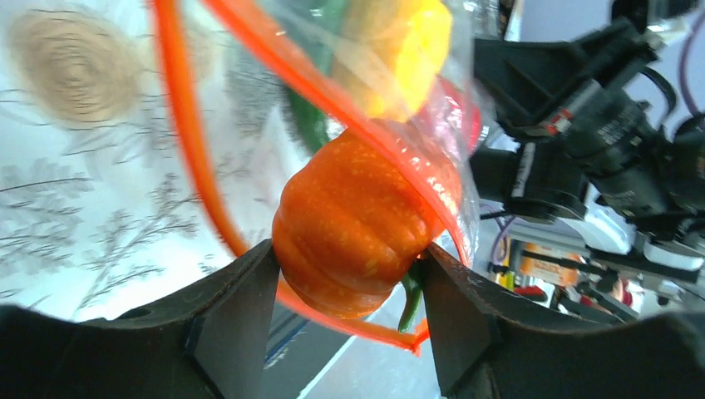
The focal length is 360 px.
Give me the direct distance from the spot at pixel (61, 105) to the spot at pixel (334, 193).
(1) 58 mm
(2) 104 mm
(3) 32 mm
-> (2)
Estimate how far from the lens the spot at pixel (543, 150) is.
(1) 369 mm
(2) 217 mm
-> (1)
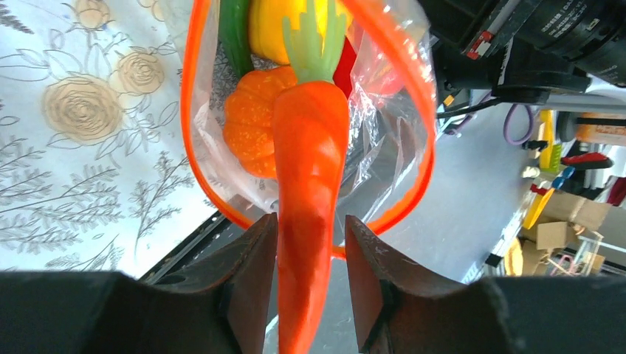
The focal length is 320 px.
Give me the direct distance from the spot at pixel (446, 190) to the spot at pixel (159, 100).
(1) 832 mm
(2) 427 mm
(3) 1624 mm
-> (2)
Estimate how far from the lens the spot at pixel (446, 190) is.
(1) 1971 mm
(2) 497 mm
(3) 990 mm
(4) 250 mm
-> (2)
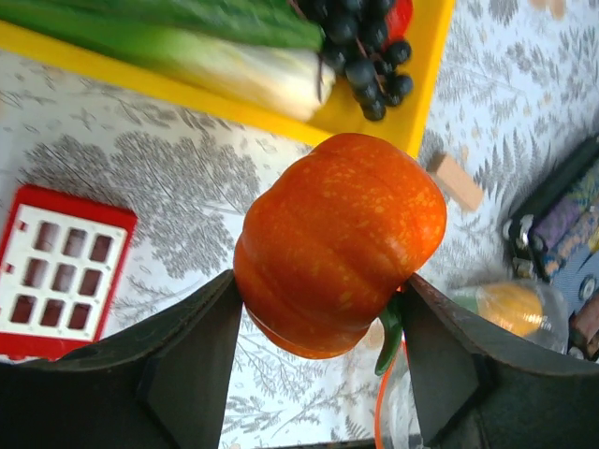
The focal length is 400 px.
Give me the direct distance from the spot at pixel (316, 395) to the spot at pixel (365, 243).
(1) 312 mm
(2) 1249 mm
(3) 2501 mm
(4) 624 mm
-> (1)
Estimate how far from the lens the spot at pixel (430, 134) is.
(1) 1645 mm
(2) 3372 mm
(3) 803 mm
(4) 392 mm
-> (4)
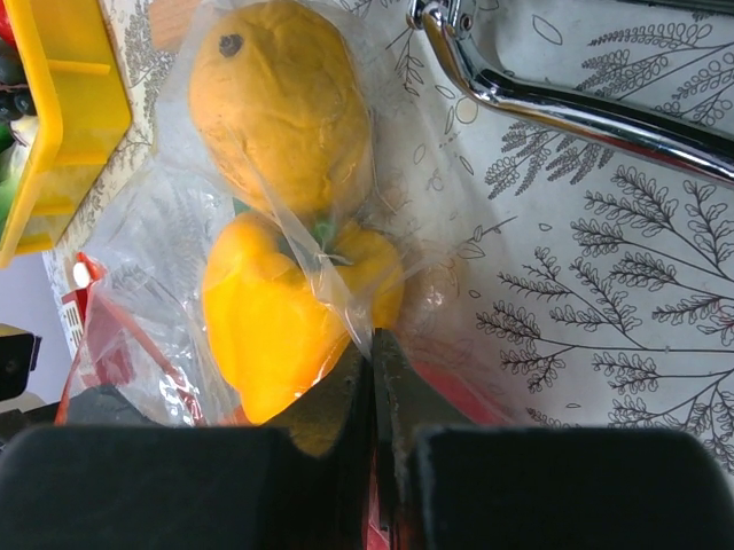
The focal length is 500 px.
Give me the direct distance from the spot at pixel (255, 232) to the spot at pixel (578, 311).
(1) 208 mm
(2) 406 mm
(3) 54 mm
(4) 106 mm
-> (4)
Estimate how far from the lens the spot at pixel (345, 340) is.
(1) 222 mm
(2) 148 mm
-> (2)
